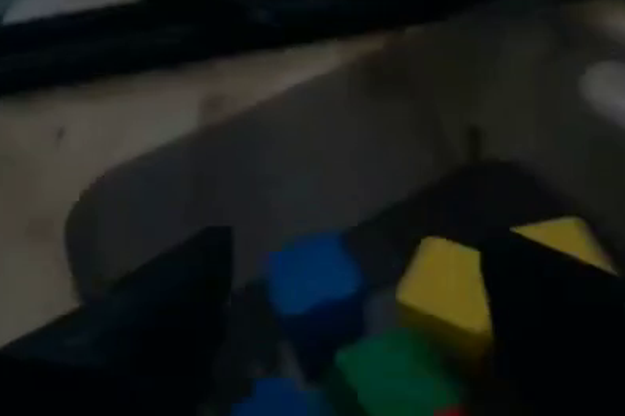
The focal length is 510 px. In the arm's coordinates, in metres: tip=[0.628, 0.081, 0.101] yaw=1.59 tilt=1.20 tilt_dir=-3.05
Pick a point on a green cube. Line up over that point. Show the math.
Green cube: at (382, 374)
Where the gripper would land: (382, 369)
Gap right in the picture ≈ 0.000 m
Gap up in the picture ≈ -0.001 m
Picture right, in the arm's axes = (cos(yaw), sin(yaw)) = (cos(1.59), sin(1.59)) = (-0.019, 1.000)
Picture up, in the arm's axes = (-sin(yaw), cos(yaw)) = (-1.000, -0.019)
Move = gap right × picture right + gap up × picture up = 0.000 × (-0.019, 1.000) + (-0.001) × (-1.000, -0.019) = (0.001, 0.000) m
Goal = tip + move = (0.628, 0.081) + (0.001, 0.000) = (0.629, 0.081) m
Distance to move = √(0.001² + 0.000²) = 0.001 m
Lined up already (within 0.02 m)? 0.001 < 0.02, so yes
